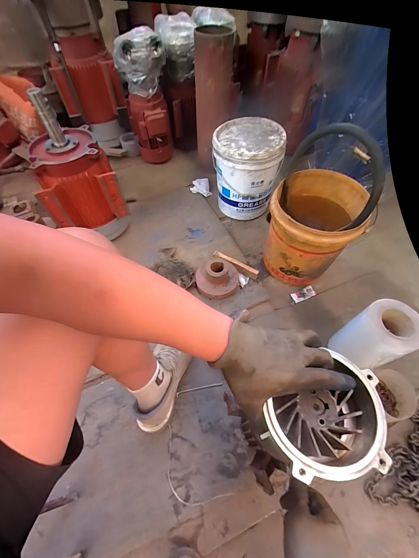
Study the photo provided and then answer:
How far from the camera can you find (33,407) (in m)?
0.303

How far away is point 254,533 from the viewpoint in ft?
1.890

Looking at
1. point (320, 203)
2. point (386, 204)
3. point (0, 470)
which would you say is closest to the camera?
point (0, 470)

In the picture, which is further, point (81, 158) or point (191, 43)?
point (191, 43)

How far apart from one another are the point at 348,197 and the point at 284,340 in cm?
69.8

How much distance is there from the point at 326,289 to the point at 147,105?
1.087 meters

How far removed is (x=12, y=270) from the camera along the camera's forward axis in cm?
20.3

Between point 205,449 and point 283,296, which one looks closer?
point 205,449

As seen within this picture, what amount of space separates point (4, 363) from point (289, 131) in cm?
156.7

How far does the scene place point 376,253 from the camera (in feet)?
3.447

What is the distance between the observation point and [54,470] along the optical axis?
0.340m

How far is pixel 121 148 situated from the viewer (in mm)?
1322

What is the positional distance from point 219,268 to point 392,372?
58.6 cm

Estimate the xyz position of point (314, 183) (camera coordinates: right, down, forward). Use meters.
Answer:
(0.369, -0.333, 0.849)

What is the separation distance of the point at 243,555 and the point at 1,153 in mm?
1922

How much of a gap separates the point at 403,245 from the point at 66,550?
1.512m

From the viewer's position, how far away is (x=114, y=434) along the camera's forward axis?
0.676 meters

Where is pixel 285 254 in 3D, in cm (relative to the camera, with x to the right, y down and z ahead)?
(25.8, -8.3, 82.9)

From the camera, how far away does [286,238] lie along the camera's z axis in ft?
2.518

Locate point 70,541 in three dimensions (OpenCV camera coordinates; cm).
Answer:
(-31.8, 60.0, 55.5)

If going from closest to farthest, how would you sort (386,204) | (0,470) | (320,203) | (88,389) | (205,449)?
1. (0,470)
2. (205,449)
3. (88,389)
4. (320,203)
5. (386,204)

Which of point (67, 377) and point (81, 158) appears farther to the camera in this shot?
point (81, 158)

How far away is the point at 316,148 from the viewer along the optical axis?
1064 mm
